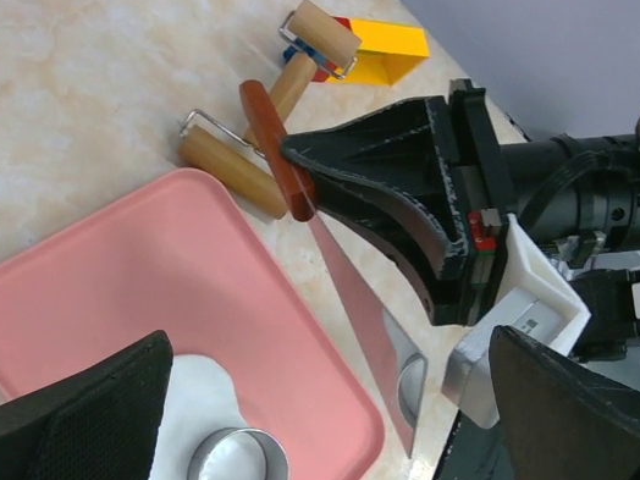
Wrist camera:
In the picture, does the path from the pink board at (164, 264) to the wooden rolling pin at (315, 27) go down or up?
Up.
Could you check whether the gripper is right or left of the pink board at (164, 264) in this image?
Right.
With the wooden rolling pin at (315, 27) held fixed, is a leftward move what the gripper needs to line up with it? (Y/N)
Y.
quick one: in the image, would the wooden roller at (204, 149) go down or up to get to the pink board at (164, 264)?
Down.
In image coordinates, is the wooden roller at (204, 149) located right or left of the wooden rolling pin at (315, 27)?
Left.
